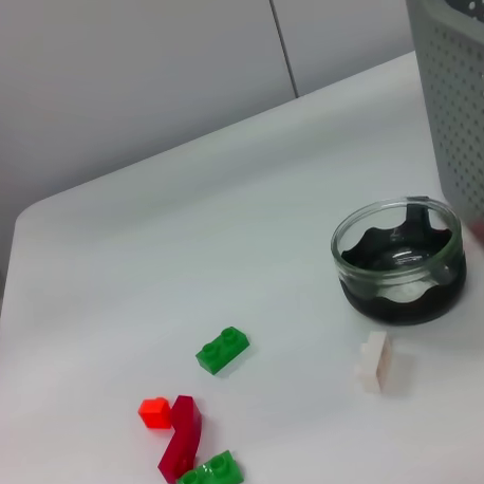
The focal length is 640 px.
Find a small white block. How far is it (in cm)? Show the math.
Pixel: (376, 352)
Opposite edges: (371, 392), (379, 331)
Apparent size = √((379 − 371)² + (392 − 331)²) = 62 px
Real size ≈ 3.4 cm
Distance = focal length × real size ÷ apparent size = 640 × 3.4 ÷ 62 = 35.1 cm
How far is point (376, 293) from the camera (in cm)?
35.6
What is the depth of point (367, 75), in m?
0.674
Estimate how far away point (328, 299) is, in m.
0.417
